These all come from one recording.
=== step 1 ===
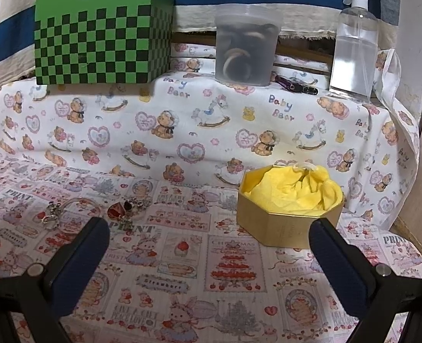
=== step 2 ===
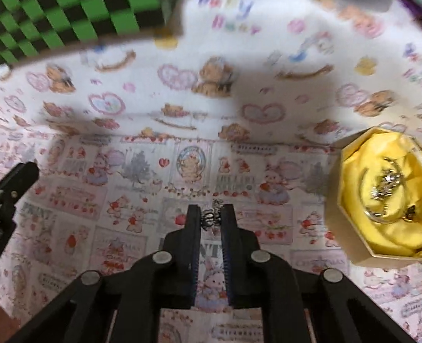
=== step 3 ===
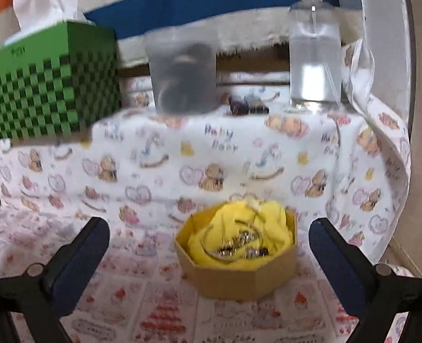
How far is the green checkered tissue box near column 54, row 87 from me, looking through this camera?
214 millimeters.
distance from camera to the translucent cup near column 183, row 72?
245 millimeters.
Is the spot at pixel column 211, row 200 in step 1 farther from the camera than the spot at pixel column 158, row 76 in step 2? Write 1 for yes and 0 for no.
1
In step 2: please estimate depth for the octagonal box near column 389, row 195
170 millimeters.
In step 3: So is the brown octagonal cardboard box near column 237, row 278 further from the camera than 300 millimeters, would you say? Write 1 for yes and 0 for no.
0
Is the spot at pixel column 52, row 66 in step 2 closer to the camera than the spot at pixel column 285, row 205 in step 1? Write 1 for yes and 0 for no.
1
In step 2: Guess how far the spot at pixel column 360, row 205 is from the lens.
158 millimeters.
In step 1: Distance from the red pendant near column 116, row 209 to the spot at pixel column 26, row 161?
248 millimeters.
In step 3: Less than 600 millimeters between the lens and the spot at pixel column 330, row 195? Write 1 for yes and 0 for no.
1
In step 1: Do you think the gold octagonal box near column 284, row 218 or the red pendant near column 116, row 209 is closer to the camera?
The gold octagonal box.
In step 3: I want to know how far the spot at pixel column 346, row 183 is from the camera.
242 millimeters.
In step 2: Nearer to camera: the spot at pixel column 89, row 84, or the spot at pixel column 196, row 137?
The spot at pixel column 89, row 84.
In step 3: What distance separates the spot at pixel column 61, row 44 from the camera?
192 millimeters.
